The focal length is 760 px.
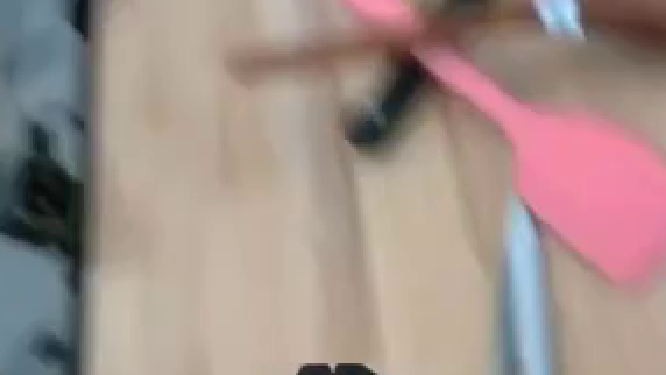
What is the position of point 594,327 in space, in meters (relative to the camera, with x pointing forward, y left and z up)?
(0.248, -0.083, -0.045)

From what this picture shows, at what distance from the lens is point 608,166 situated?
26.1 cm

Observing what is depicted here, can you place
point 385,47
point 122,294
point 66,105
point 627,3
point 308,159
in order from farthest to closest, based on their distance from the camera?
point 66,105 > point 122,294 > point 308,159 > point 385,47 > point 627,3

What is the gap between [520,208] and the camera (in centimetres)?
27.8

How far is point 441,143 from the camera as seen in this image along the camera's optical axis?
311 millimetres

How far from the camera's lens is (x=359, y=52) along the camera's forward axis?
0.318 metres

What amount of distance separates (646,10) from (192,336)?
23.2 cm

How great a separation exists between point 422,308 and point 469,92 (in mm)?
84

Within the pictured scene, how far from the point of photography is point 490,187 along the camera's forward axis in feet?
0.953

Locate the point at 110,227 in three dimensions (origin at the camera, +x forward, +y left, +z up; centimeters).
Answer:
(42.9, 13.0, -2.3)

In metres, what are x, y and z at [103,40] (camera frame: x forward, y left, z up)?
(0.512, 0.157, 0.100)

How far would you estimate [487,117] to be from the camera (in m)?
0.303

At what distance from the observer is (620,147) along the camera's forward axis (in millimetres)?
262

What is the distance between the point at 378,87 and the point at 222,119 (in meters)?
0.106

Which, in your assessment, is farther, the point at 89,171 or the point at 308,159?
the point at 89,171

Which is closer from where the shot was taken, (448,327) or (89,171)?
(448,327)

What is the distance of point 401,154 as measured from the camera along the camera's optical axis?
321mm

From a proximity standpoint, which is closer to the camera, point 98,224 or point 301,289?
point 301,289

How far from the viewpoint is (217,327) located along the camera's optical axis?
0.348 meters

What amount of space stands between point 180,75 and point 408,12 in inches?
6.61

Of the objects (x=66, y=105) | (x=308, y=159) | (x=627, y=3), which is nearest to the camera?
(x=627, y=3)

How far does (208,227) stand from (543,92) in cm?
17.2

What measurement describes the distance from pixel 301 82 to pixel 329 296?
0.374 feet
